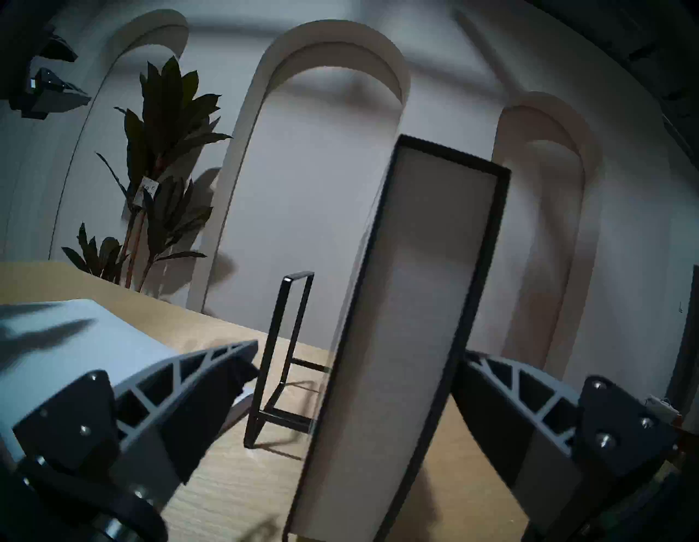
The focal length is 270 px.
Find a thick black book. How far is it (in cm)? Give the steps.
Position in the image: (416, 288)
Edges: (338, 332), (456, 366)
Size in the image = √((456 - 338)² + (366 - 332)²) = 123 px
True size ≈ 4.5 cm
Depth = focal length × true size / size in the image = 270 × 4.5 / 123 = 9.9 cm
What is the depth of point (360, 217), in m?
1.46
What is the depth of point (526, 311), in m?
1.49
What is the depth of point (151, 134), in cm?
96.6
